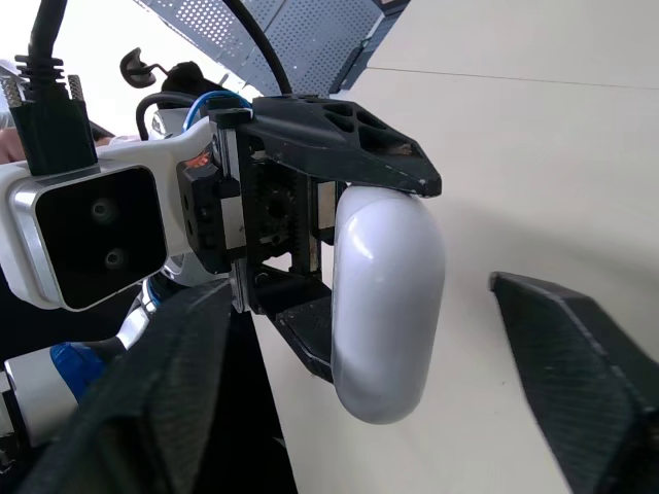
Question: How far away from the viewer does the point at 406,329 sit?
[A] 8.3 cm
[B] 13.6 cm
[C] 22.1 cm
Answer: A

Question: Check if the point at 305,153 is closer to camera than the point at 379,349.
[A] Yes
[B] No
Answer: B

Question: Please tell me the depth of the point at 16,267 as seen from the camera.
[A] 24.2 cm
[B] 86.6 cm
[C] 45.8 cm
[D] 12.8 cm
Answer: D

